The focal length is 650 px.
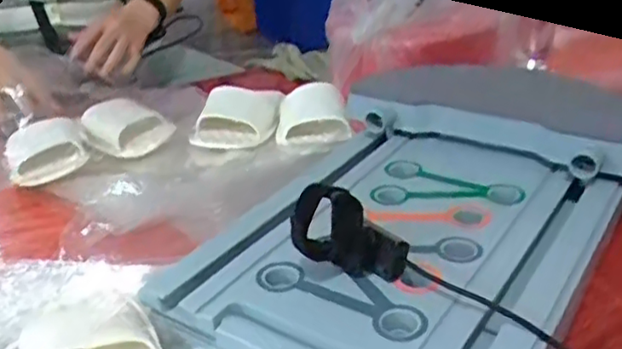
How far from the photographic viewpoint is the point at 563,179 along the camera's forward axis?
2.162 ft

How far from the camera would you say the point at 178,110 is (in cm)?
101.7

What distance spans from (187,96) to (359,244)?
64.0 cm

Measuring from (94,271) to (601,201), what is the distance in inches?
19.82

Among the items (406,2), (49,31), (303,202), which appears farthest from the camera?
(49,31)

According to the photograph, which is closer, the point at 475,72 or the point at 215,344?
the point at 215,344

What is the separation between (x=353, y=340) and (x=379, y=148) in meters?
0.385

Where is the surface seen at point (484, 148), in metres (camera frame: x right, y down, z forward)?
(0.198, -0.030, 0.738)

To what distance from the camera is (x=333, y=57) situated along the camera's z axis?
3.327 feet

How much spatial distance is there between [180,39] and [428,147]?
899 millimetres

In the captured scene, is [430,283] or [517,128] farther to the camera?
[517,128]

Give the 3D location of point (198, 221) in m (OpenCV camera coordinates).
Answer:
(-0.118, 0.050, 0.677)

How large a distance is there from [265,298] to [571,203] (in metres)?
0.354

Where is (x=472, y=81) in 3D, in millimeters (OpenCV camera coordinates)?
(154, -89, 613)

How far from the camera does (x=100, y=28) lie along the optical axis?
107.3 centimetres

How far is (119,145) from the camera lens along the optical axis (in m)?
0.873

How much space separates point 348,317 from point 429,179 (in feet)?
0.717

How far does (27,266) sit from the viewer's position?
576 mm

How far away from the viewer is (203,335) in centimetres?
49.7

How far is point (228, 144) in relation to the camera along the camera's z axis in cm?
85.8

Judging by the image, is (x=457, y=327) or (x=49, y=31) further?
(x=49, y=31)

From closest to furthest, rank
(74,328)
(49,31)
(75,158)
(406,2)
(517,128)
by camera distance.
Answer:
(74,328) < (517,128) < (75,158) < (406,2) < (49,31)

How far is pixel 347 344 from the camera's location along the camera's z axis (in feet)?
1.494
